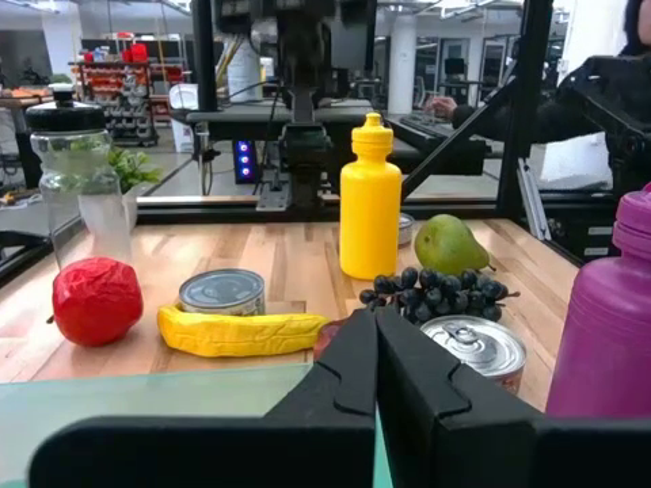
**Does the surface at (556, 385) or the surface at (324, 212) sit farther from the camera?**
The surface at (324, 212)

**If you measured from the camera, would the surface at (257, 39) or the surface at (60, 65) be closer?**
The surface at (257, 39)

**Estimate the real-world distance between the surface at (324, 212) and the surface at (300, 372).**
About 0.430 m

**What's the camera depth reading for the surface at (143, 246)?**
About 0.654 m

